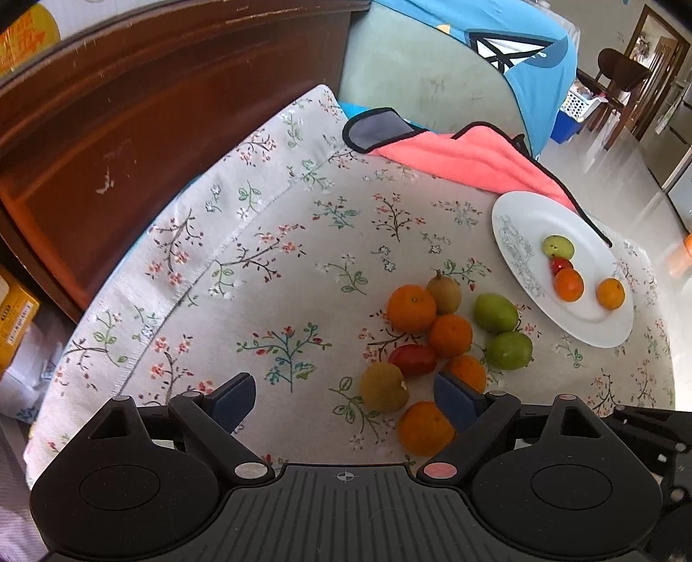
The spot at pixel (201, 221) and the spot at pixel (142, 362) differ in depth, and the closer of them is the spot at pixel (142, 362).
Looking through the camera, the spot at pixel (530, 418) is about 8.0 cm away.
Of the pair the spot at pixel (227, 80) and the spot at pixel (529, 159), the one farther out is the spot at pixel (529, 159).
